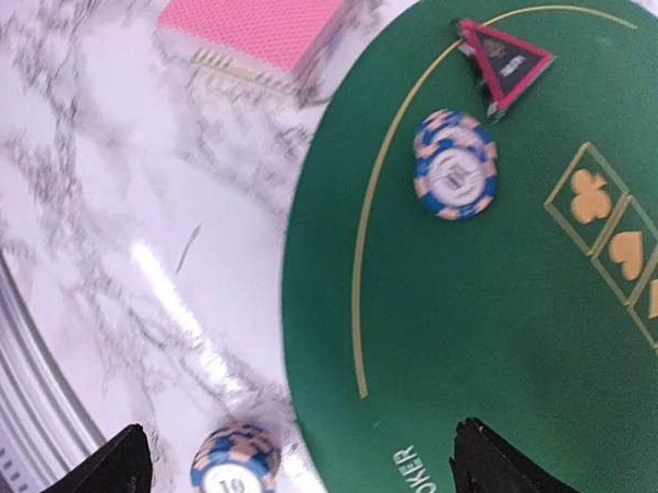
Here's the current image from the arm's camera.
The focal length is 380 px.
[INFO] the triangular marker distance (gripper tips): 9 in
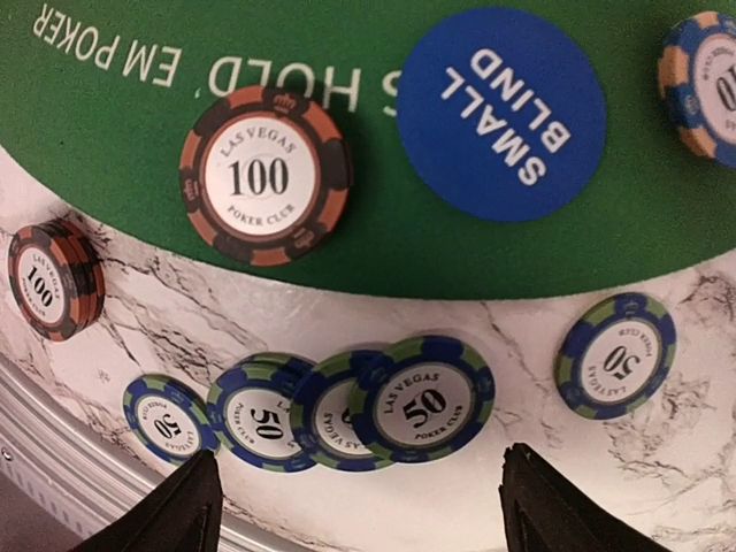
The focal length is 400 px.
[INFO] the blue button distance (gripper tips): 4 in
